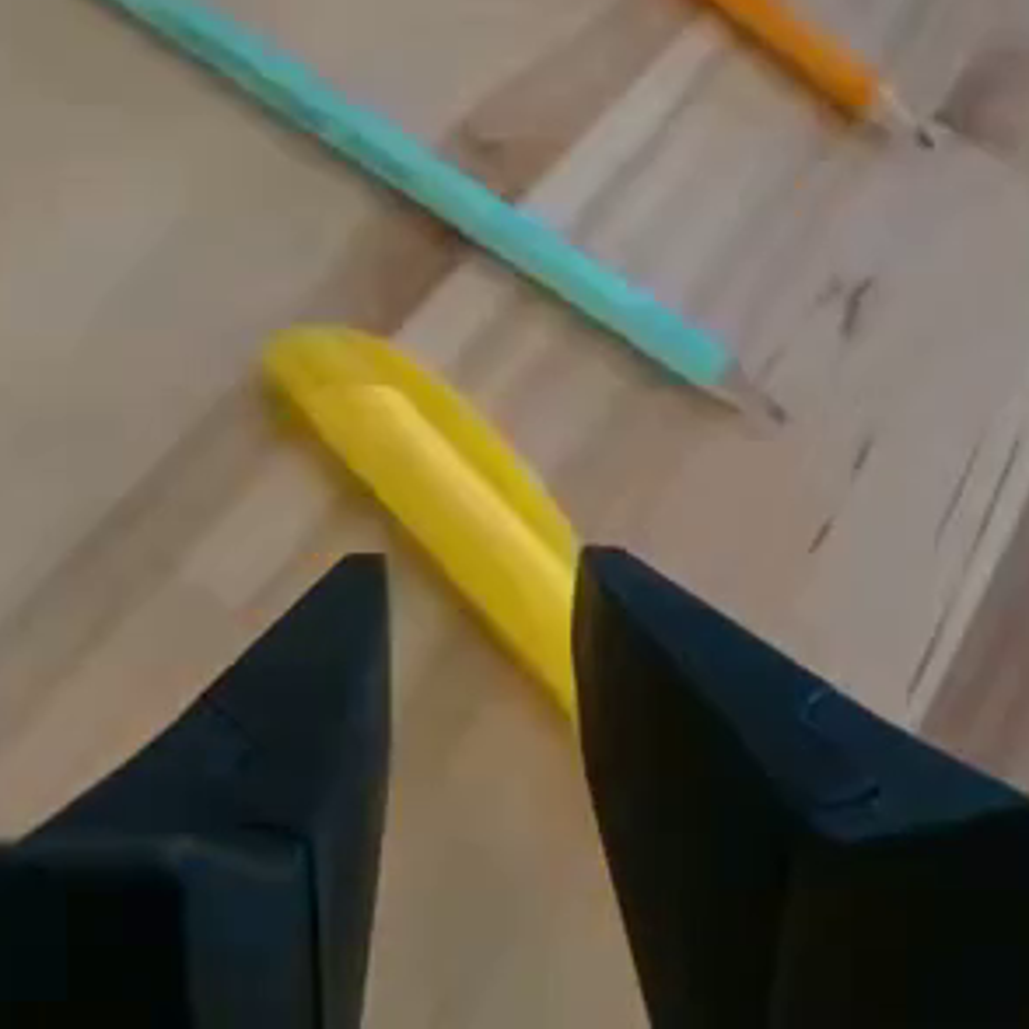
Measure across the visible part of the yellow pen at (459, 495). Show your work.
Physical size ≈ 1.8 cm
Endpoints: (408, 543), (511, 449)
Size in the image = sqrt((511 - 408)^2 + (543 - 449)^2) = 139 px
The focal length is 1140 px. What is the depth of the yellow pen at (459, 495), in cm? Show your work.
Depth = focal length * physical size / size in the image = 1140 * 1.8 / 139 = 14.8 cm
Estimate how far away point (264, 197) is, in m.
0.162
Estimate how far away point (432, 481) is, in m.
0.139
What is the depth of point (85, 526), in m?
0.136
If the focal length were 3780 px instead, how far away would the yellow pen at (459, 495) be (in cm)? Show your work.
Depth = focal length * physical size / size in the image = 3780 * 1.8 / 139 = 48.9 cm
